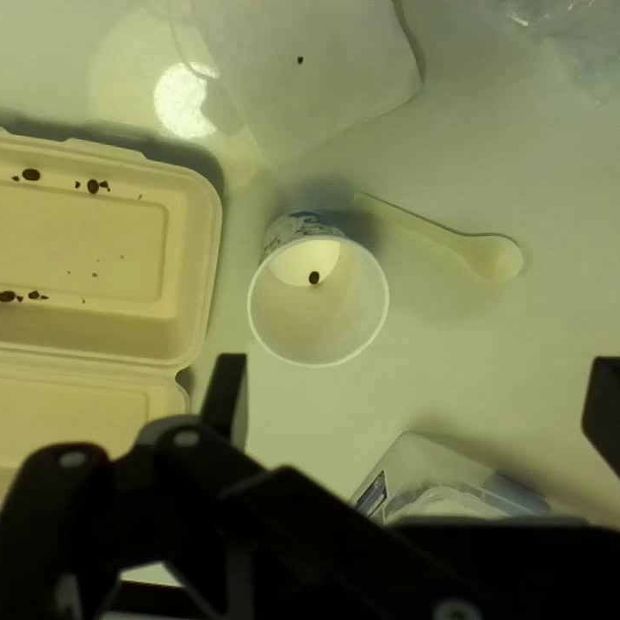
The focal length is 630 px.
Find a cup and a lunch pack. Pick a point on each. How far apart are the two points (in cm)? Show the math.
Cup: pixel (335, 322), depth ≈ 44.1 cm
Lunch pack: pixel (34, 327), depth ≈ 47.3 cm
Difference in the image plane ≈ 22.4 cm
Depth difference = 47.3 − 44.1 = 3.2 cm
Distance = √(difference in the image plane² + depth difference²) = √(22.4² + 3.2²) = 22.6 cm
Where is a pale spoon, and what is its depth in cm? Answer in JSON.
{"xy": [490, 255], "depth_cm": 50.0}
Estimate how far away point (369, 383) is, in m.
0.545
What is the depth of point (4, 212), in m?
0.453
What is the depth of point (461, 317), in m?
0.526
